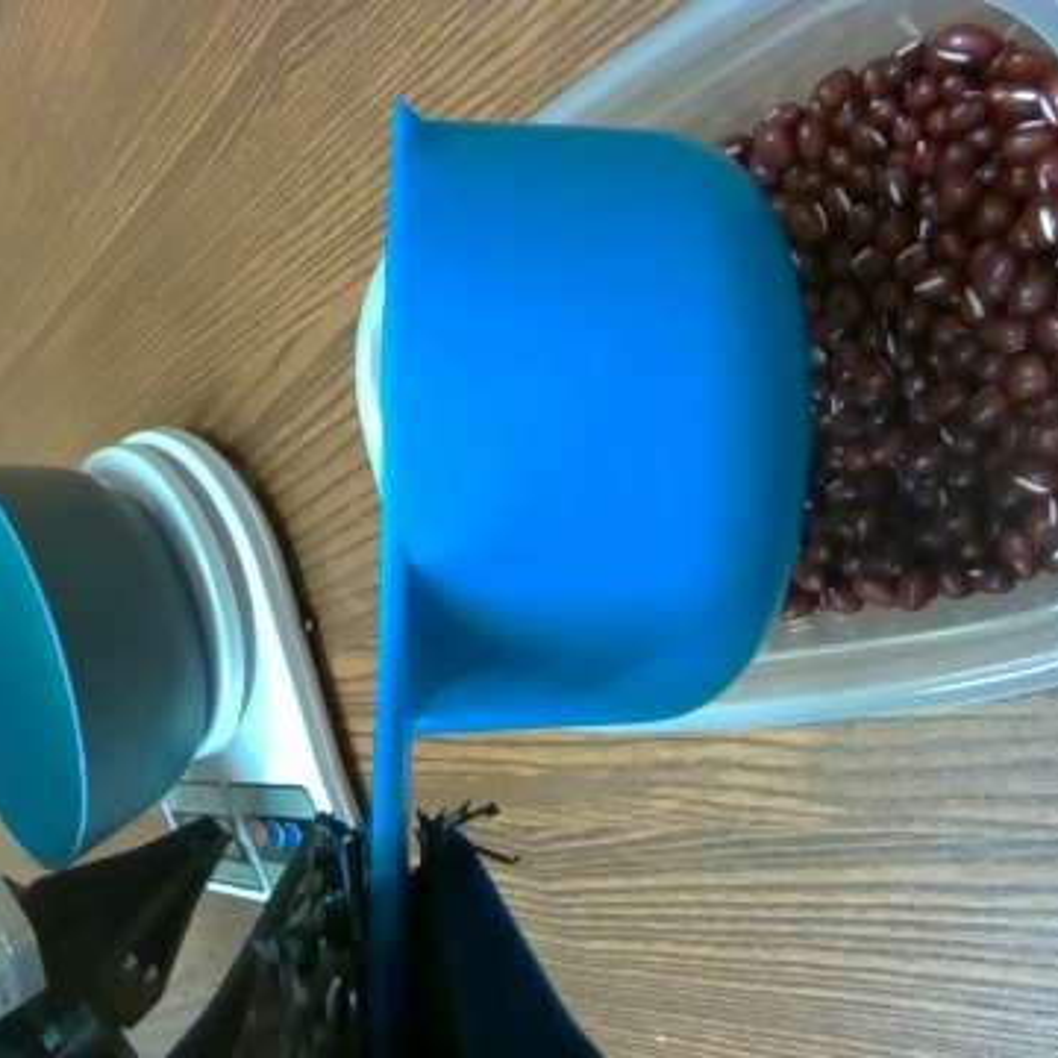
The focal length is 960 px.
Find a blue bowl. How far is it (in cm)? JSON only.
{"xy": [57, 592], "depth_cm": 32.1}
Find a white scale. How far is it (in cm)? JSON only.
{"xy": [265, 780], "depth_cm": 39.9}
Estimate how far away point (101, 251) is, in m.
0.462
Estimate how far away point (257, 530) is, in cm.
37.8
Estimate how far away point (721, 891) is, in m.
0.266
